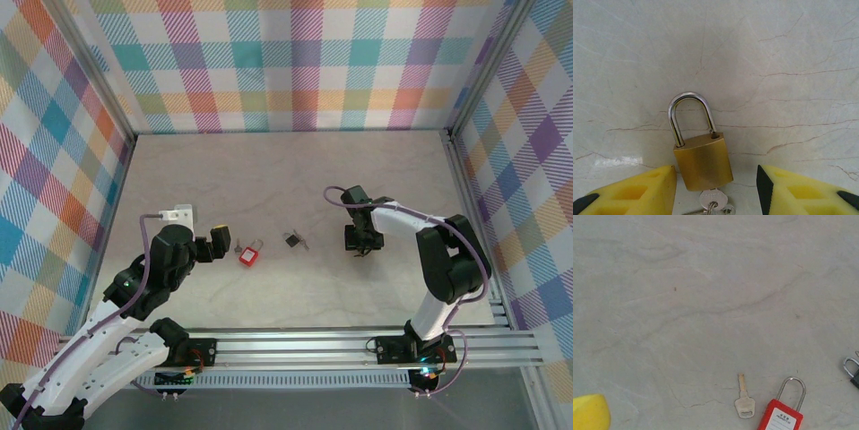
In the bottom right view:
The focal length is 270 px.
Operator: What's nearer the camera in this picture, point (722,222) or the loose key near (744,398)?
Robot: loose key near (744,398)
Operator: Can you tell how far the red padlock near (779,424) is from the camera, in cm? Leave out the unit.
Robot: 28.6
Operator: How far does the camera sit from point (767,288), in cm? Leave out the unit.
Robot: 40.1
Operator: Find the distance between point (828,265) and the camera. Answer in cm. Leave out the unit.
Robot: 44.0
